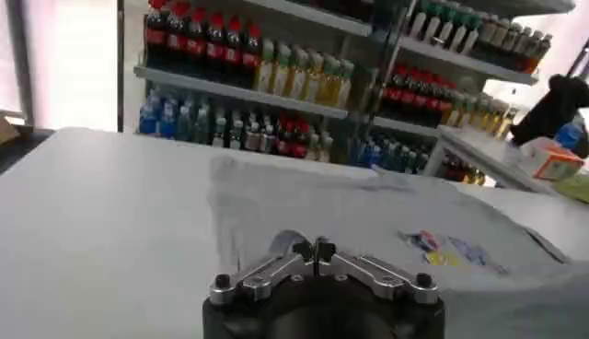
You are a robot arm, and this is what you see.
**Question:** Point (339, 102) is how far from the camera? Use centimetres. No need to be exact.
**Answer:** Somewhere near 137 centimetres.

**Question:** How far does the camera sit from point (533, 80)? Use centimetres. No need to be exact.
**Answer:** Close to 153 centimetres.

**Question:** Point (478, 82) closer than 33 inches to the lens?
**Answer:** no

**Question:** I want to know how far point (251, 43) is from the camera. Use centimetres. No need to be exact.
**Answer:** Somewhere near 120 centimetres.

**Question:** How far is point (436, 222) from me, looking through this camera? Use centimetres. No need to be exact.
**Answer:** Close to 51 centimetres.

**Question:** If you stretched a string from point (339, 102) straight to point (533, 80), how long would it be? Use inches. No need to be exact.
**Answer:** Around 41 inches, point to point.

